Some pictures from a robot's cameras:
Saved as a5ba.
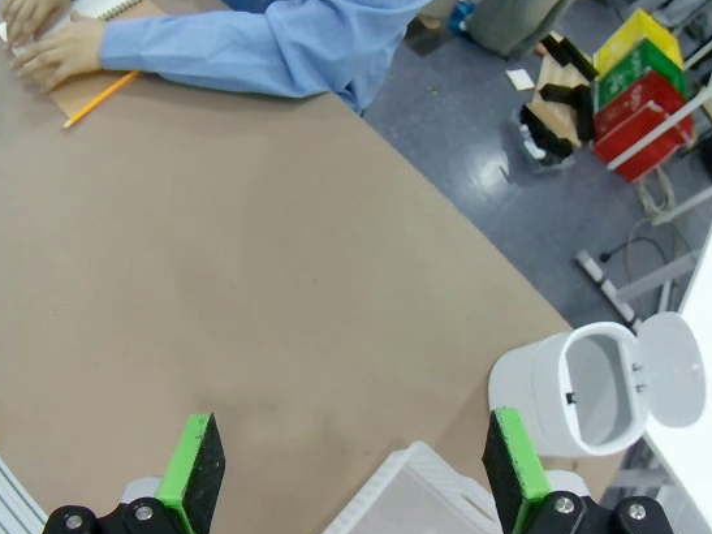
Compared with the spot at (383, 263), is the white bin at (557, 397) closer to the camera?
yes
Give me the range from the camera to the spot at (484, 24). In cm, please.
roughly 191.9 centimetres
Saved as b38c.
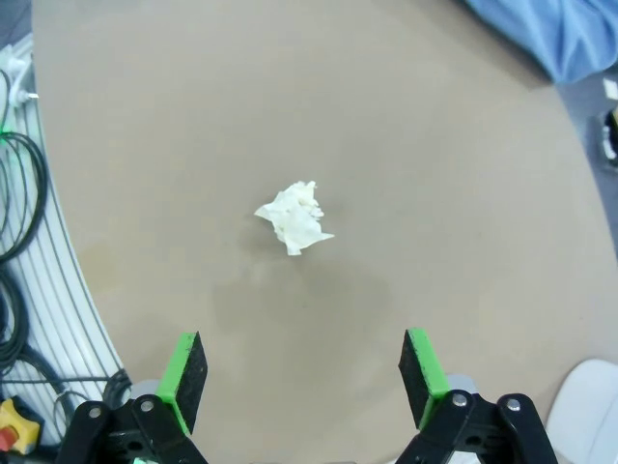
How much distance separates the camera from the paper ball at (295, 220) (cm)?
roughly 31.0 centimetres
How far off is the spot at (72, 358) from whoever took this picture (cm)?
roughly 45.0 centimetres
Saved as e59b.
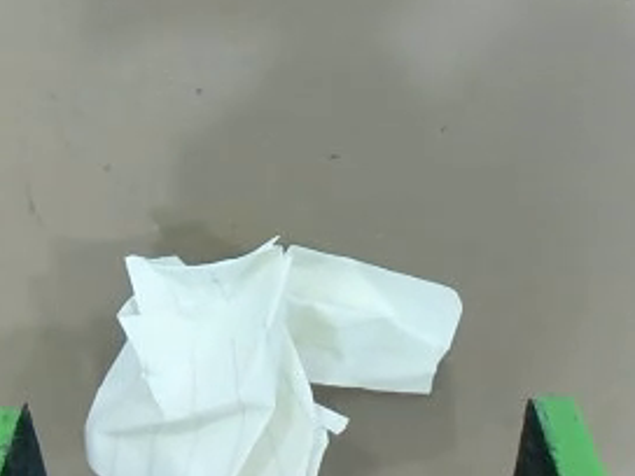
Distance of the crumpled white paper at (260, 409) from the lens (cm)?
roughly 13.0 centimetres
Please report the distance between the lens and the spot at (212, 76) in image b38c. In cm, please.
roughly 32.0 centimetres
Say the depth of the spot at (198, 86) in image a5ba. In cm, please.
roughly 56.2 centimetres
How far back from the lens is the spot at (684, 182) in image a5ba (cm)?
roughly 222.8 centimetres
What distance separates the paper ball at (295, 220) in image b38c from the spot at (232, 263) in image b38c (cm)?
roughly 7.2 centimetres
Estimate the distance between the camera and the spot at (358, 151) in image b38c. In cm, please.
roughly 32.5 centimetres
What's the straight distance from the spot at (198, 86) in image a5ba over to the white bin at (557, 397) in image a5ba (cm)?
roughly 55.4 centimetres
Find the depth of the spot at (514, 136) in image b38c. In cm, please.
roughly 33.2 centimetres
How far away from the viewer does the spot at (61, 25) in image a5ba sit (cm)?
roughly 53.8 centimetres
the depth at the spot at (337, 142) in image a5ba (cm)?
roughly 58.6 centimetres
